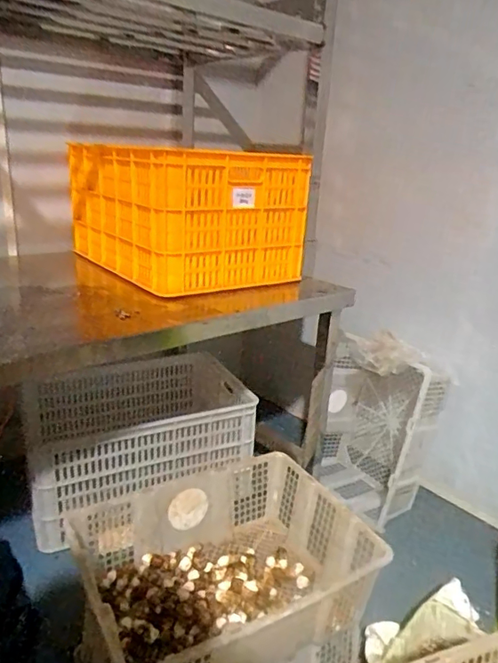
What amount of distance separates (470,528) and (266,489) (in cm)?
68.5

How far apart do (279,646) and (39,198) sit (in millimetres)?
1180

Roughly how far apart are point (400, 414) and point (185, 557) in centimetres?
80.8

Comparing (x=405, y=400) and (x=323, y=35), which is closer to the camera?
(x=323, y=35)

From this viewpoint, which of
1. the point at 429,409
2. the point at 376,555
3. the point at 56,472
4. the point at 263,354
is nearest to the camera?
the point at 376,555

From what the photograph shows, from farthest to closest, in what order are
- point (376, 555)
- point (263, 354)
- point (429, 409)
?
point (263, 354) → point (429, 409) → point (376, 555)

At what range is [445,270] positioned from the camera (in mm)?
1470

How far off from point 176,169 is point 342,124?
2.474 ft

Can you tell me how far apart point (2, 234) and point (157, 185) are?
1.856 ft

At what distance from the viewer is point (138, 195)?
107.0 cm

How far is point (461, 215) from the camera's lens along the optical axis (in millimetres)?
1409

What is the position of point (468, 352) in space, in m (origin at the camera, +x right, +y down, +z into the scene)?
(0.611, 0.058, 1.434)

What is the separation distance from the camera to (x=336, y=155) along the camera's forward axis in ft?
5.190

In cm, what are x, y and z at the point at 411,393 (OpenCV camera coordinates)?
(46.2, 17.6, 146.5)

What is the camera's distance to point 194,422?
4.244 ft

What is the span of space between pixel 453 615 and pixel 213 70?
1511mm

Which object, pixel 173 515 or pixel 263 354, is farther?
pixel 263 354

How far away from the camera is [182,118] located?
1532mm

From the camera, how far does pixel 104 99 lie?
1.473 metres

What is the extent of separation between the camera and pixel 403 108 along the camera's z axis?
4.594 feet

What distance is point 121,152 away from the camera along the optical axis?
1.099 metres

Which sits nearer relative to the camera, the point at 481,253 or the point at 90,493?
the point at 90,493

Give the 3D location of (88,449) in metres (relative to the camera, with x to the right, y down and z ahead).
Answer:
(-0.370, 0.272, 1.188)
